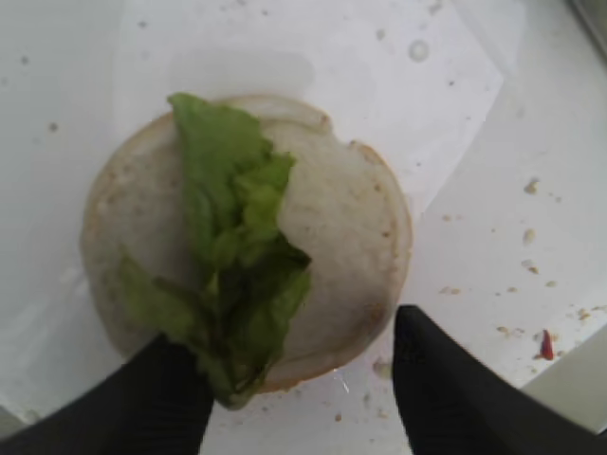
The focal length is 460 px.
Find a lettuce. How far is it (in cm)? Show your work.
Position in the image: (232, 261)
Edge pixels: (192, 351), (259, 123)
Apparent span = sqrt((259 - 192)^2 + (351 - 123)^2) = 238 px
Real span ≈ 5.8 cm
Depth = focal length * real span / apparent span = 460 * 5.8 / 238 = 11.2 cm
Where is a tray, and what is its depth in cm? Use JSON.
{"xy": [454, 123], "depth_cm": 13.9}
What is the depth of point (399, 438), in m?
0.169
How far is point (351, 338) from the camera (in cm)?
14.0
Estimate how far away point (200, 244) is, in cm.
11.0
